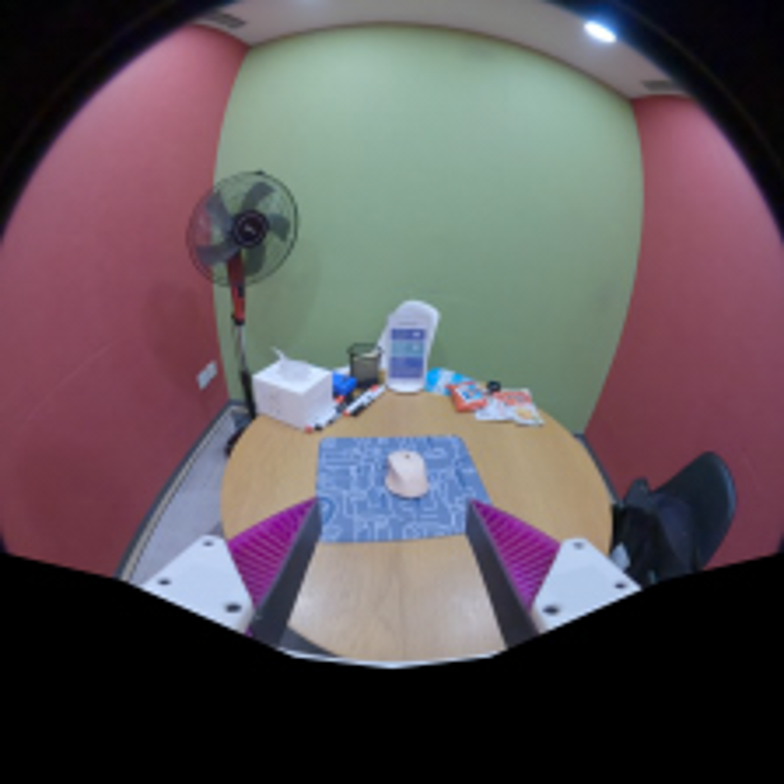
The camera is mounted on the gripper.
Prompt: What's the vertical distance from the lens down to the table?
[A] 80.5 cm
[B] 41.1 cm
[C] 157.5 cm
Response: B

